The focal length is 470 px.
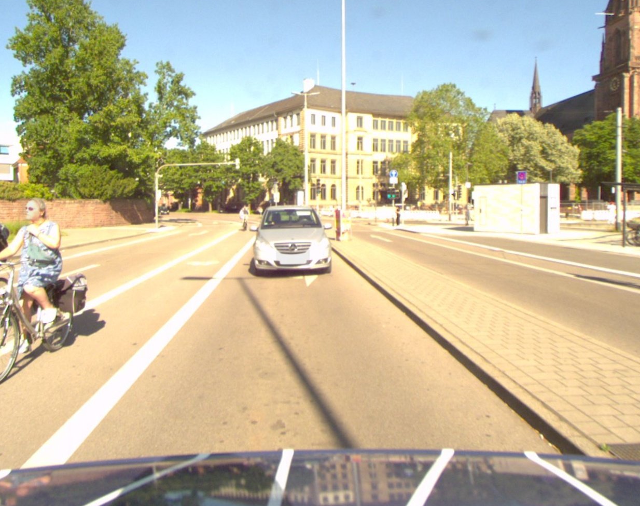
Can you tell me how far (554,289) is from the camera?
32.2 feet

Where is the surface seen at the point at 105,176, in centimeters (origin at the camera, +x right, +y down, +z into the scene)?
(-1789, -632, 3758)

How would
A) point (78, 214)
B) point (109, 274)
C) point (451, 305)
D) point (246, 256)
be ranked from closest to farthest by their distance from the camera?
point (451, 305) → point (109, 274) → point (246, 256) → point (78, 214)

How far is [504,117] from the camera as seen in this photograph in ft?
260

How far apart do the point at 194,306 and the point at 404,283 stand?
4.04 metres

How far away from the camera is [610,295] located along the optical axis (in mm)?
9434

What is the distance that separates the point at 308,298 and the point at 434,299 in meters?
2.20

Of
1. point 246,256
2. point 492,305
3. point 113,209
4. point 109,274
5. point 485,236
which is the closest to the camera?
point 492,305

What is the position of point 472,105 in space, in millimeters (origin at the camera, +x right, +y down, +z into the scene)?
(22887, -22523, 72000)

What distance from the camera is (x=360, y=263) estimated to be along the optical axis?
12.5 meters

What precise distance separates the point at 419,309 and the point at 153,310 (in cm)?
432

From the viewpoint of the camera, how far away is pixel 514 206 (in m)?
27.1

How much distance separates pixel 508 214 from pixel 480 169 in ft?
150

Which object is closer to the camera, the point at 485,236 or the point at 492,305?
the point at 492,305

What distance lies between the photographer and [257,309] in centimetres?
791

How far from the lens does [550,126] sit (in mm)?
75365

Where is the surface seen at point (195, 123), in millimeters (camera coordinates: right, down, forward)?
(-12474, -12846, 45168)

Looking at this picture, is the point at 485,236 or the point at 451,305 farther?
the point at 485,236

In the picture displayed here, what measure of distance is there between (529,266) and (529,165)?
221ft

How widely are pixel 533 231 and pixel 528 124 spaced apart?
56010 mm

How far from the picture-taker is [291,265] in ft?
33.3

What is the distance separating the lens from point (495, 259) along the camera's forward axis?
51.0 feet

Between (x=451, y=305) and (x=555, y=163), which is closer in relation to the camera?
(x=451, y=305)
